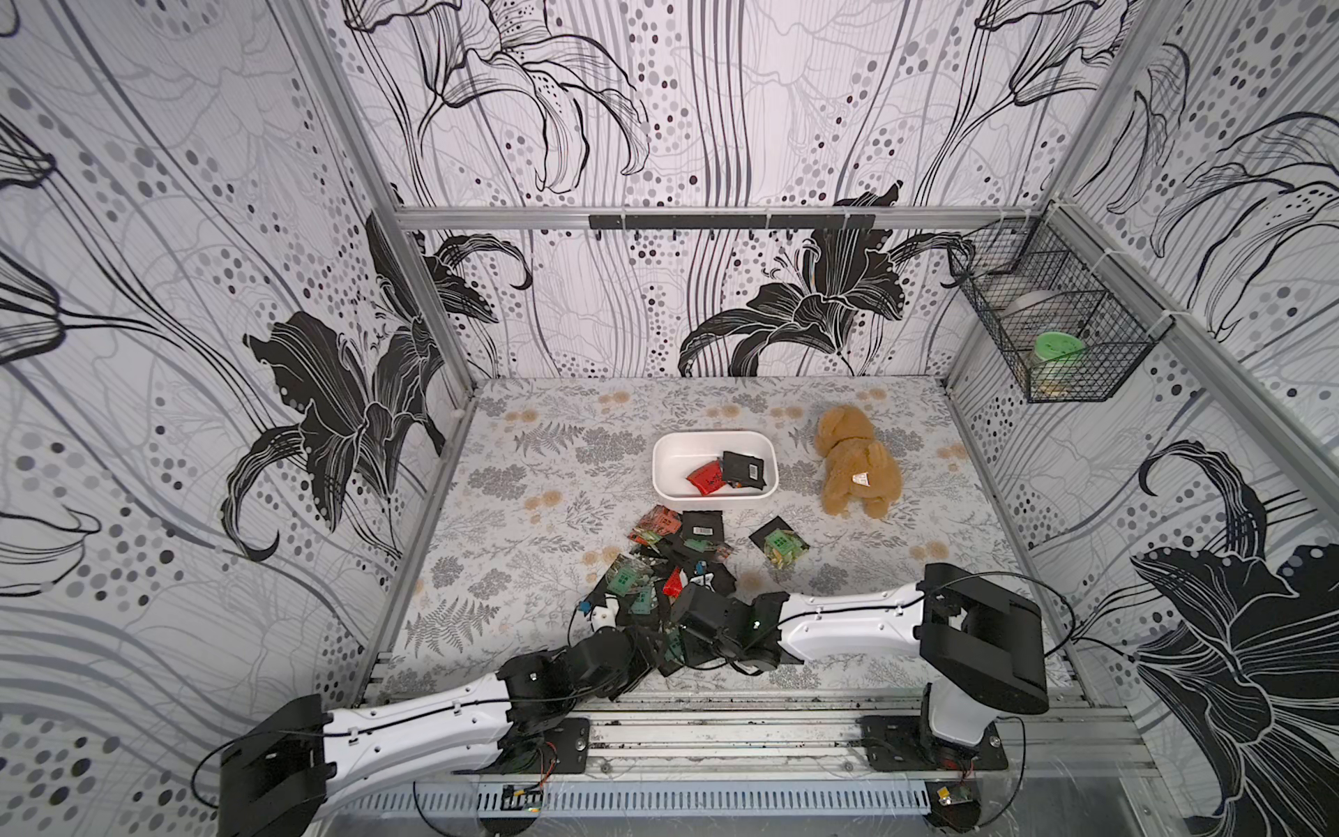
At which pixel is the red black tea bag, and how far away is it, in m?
(659, 522), 0.968 m
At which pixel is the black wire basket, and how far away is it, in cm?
(1070, 325), 91.3 cm
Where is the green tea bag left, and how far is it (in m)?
(629, 576), 0.917 m
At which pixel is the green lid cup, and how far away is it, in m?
(1055, 360), 0.729 m
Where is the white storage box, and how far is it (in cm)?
(674, 455), 107.3 cm
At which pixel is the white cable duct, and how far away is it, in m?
(357, 801), 0.718 m
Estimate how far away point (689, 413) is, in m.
1.179
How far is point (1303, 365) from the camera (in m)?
0.566
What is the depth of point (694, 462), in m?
1.090
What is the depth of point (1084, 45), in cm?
76.1
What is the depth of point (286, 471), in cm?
71.0
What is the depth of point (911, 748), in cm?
74.6
